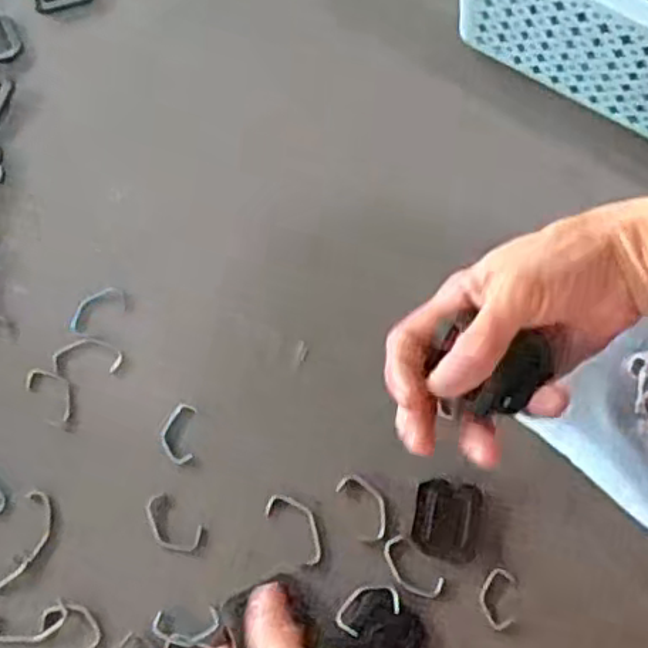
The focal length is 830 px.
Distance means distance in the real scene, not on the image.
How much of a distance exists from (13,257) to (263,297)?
145 millimetres

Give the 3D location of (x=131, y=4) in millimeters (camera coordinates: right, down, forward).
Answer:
(-126, -209, 540)

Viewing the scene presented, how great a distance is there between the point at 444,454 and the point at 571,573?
8.8 cm

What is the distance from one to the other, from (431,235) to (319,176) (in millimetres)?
79

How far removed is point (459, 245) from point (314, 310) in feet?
0.33

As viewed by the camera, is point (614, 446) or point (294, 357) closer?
point (614, 446)

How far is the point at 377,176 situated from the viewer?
0.52 meters

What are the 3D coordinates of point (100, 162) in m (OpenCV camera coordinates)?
(-0.138, -0.100, 0.511)

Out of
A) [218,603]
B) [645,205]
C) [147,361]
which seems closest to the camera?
[645,205]

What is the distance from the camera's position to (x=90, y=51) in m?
0.53

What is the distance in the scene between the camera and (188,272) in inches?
19.26

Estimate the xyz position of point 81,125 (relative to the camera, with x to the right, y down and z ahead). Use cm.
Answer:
(-15.2, -12.4, 51.9)

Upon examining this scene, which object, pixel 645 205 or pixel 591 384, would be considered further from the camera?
pixel 591 384

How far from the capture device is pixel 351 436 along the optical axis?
0.45 m

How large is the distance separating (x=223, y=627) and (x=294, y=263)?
209 millimetres

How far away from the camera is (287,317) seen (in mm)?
482

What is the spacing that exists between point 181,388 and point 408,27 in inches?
11.10

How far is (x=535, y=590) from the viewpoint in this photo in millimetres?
422

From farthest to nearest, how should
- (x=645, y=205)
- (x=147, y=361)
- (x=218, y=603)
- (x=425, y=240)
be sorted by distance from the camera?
(x=425, y=240)
(x=147, y=361)
(x=218, y=603)
(x=645, y=205)

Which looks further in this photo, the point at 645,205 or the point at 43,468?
the point at 43,468

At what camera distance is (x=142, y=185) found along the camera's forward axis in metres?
0.51

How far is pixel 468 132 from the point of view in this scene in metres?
0.53

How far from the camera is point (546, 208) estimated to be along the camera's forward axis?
51.4cm
